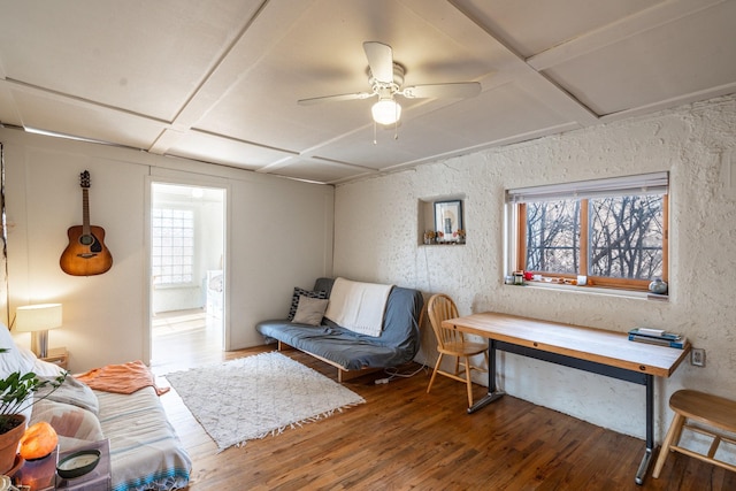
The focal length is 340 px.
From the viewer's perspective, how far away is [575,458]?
2.17 meters

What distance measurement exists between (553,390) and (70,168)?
4825 millimetres

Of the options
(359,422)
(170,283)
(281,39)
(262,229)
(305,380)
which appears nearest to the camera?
(281,39)

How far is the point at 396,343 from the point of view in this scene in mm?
3559

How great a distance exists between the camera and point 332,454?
2.20 meters

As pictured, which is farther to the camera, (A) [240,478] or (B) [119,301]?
(B) [119,301]

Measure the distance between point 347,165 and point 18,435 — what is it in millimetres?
3393

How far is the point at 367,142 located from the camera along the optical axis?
10.2 feet

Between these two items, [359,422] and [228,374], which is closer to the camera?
[359,422]

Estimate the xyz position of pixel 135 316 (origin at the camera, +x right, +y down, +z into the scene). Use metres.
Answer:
(-2.49, 0.76, 3.61)

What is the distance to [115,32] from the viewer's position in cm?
156

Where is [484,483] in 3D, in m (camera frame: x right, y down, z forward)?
(0.67, 1.37, 1.94)

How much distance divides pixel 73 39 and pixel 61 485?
6.34ft

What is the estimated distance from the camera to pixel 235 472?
2020 millimetres

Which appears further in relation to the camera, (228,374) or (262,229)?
(262,229)

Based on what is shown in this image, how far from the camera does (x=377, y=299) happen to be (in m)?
3.99

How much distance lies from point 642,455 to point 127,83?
13.1ft

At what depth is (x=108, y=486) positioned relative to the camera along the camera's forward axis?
1.33m

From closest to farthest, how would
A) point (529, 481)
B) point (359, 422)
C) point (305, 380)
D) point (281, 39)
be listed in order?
point (281, 39) < point (529, 481) < point (359, 422) < point (305, 380)

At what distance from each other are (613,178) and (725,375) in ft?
4.72

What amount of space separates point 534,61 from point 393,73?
72 cm

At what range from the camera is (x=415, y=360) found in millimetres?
3979

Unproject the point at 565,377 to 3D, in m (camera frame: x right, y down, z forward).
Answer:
(1.60, 1.07, 2.74)
